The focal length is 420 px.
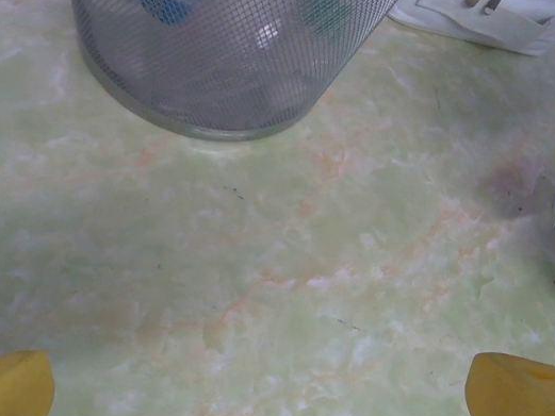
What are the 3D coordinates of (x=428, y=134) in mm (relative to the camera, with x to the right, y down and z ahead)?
(143, -69, 406)

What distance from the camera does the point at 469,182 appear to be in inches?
15.61

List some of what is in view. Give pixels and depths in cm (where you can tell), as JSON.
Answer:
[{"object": "white latched case", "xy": [509, 10], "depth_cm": 44.5}, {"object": "mesh-patterned wall", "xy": [232, 57]}]

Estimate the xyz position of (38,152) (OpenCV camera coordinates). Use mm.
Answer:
(-157, -36, 266)

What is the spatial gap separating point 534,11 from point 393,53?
15.6cm

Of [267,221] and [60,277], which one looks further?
[267,221]

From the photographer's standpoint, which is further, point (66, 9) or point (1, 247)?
point (66, 9)

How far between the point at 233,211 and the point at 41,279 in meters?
0.130

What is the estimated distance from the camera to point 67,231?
0.251 metres

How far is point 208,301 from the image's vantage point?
264 mm

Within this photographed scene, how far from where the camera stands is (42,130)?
0.273m

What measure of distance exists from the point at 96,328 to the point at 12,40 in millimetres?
219

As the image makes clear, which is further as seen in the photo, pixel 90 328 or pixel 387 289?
pixel 387 289

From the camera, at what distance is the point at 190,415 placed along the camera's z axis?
0.233m

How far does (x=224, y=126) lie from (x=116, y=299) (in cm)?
14.1

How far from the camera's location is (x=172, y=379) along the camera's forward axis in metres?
0.237

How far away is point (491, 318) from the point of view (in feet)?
1.108

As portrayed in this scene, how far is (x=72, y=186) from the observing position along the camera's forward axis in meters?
0.264
